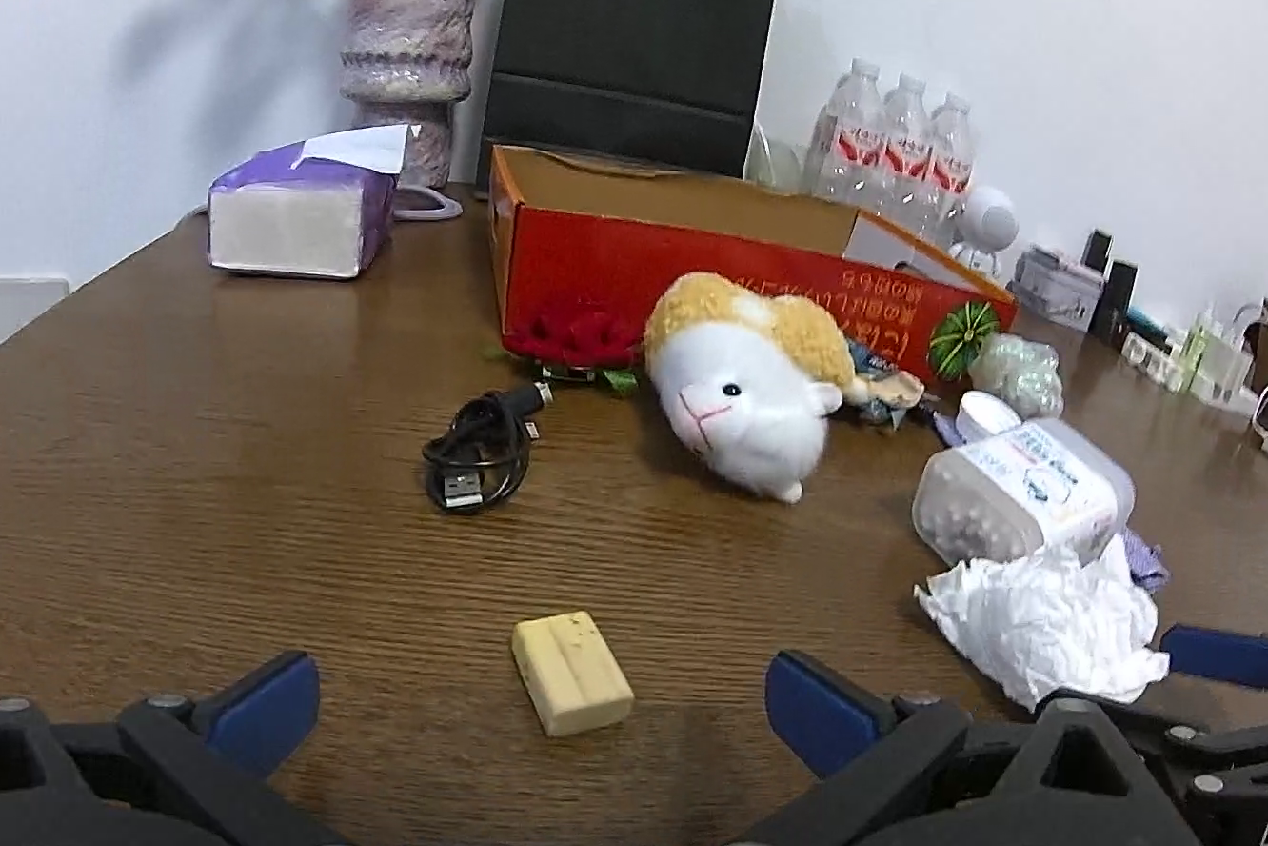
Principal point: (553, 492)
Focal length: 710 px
### Output the position of the plush hamster relative to the camera: x, y, z in cm, axes x right, y down, z forward.
(7.4, -3.5, 25.1)

### Estimate the offset from the camera to the purple tissue pack in cm, expressed along x right, y down, z forward.
(-14.6, -16.0, 38.6)

### Hey, could you tell me where the crumpled tissue sits relative to the gripper camera? Give me x, y, z in cm, with the axes defined as x right, y down, z forward.
(15.5, 4.0, 17.8)

